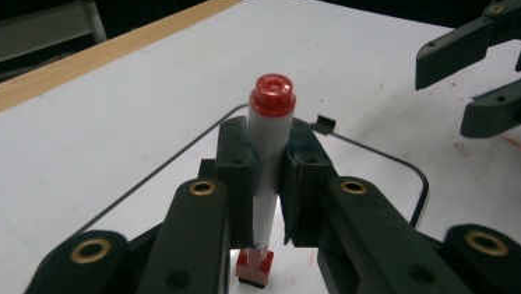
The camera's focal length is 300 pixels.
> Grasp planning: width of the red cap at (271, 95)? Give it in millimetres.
12 millimetres
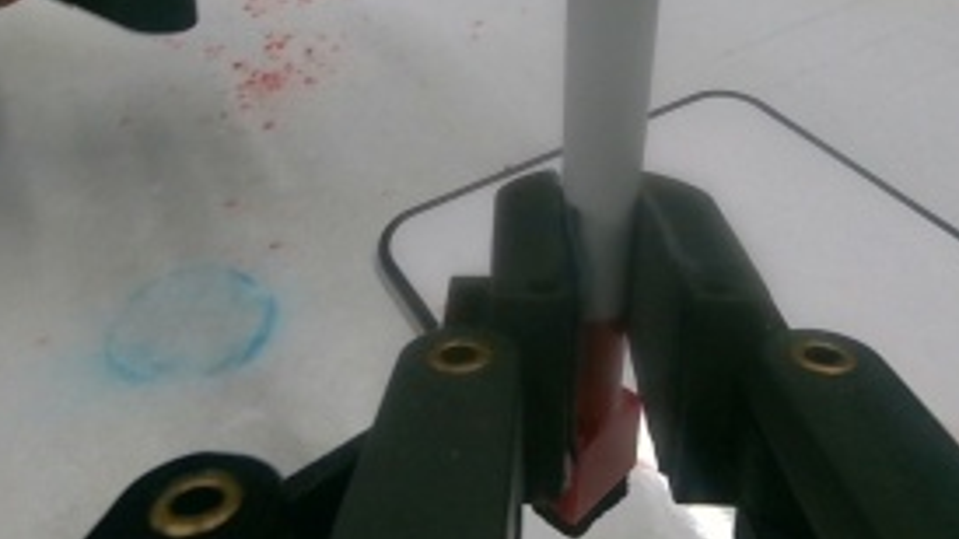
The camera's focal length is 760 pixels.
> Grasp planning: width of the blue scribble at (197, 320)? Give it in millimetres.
48 millimetres
